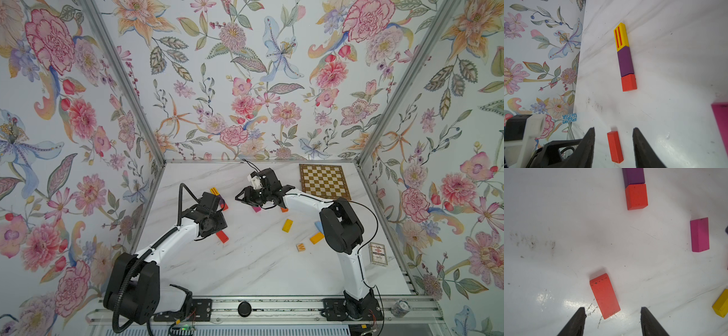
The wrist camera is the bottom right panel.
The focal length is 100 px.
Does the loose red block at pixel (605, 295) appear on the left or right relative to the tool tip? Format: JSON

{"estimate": "left"}

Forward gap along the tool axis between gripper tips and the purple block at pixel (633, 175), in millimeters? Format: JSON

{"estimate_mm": 121}

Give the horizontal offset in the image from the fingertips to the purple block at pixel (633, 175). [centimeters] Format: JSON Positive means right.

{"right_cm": 3.0}

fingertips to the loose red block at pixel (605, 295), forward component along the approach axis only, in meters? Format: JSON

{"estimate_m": 0.050}

